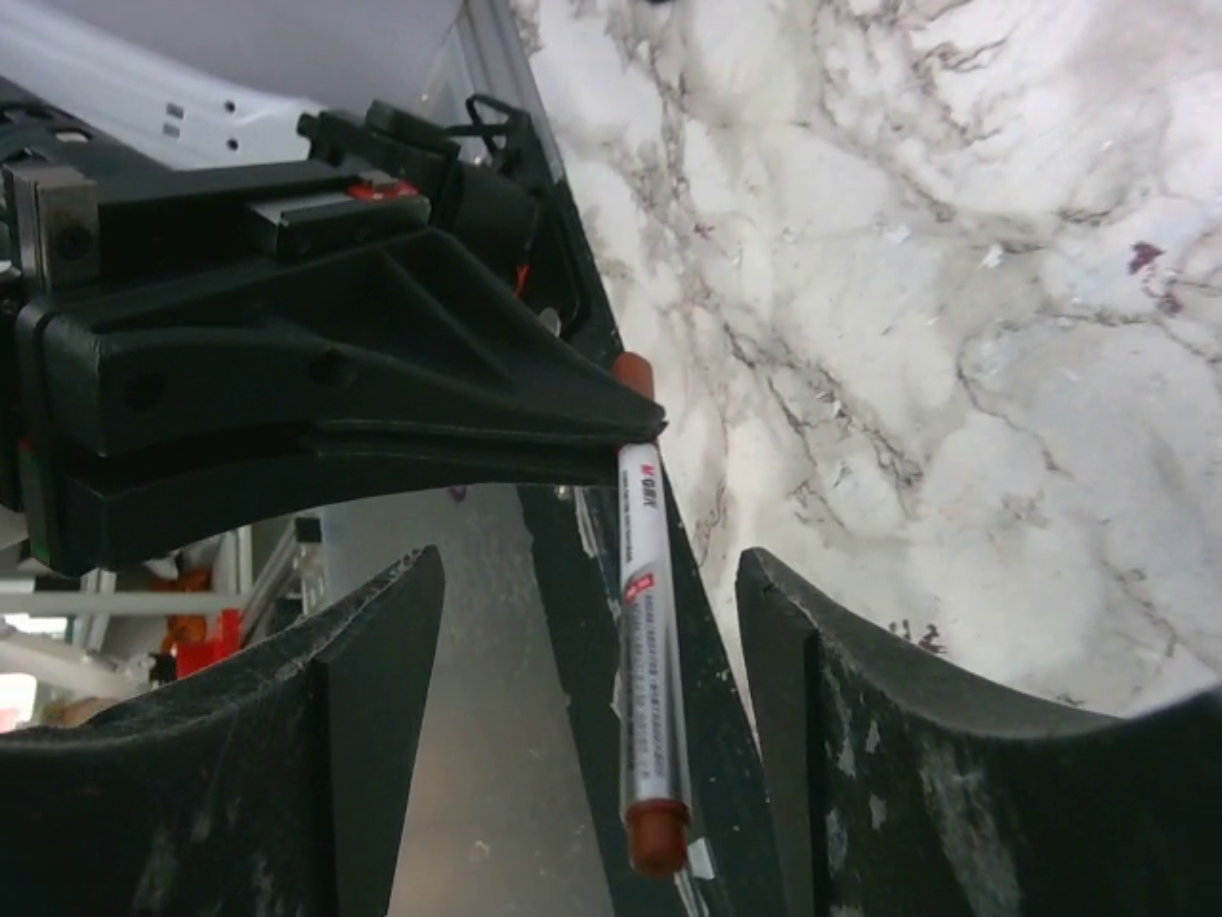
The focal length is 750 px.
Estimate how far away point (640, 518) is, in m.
0.161
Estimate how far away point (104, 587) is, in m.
1.841
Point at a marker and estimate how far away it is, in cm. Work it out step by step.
Position in the image: (652, 740)
Edges: (620, 661), (677, 660)
Size in the image = √((677 − 620)² + (661 − 660)²) = 57 px
Real size ≈ 1.0 cm
Depth = focal length × real size / size in the image = 750 × 1.0 / 57 = 13.2 cm
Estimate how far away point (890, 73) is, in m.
0.292
